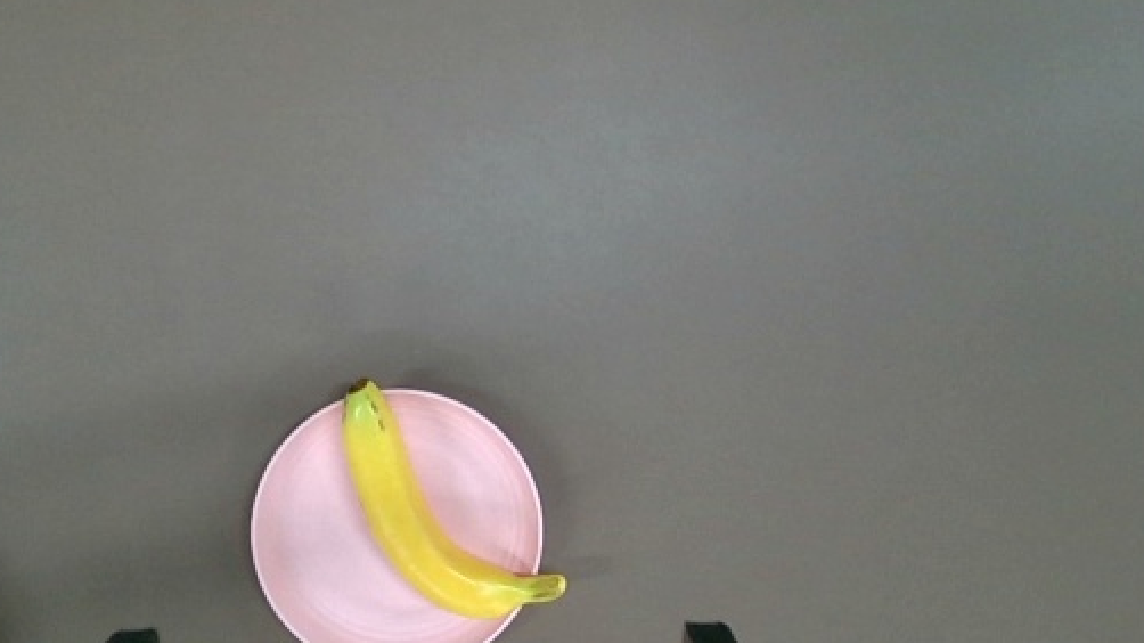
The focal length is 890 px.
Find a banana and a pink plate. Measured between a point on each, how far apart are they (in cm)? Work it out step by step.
Banana: pixel (425, 536), depth ≈ 58.0 cm
Pink plate: pixel (315, 571), depth ≈ 60.9 cm
Gap in the image plane ≈ 8.4 cm
Depth gap = 60.9 - 58.0 = 2.9 cm
Total distance = √(gap in the image plane² + depth gap²) = √(8.4² + 2.9²) = 8.9 cm
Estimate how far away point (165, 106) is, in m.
0.596
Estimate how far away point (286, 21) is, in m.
0.597
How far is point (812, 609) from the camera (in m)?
0.636
